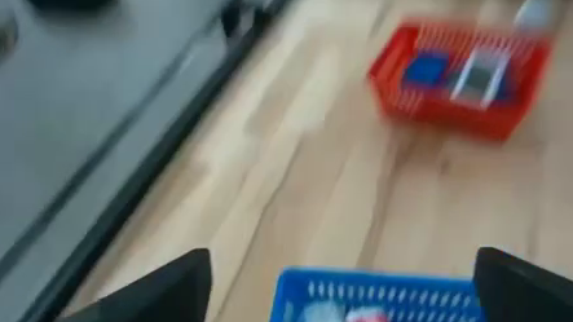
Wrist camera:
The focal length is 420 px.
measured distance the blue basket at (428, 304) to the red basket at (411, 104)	19.9 cm
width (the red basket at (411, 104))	15.1 cm
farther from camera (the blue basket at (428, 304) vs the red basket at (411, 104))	The red basket
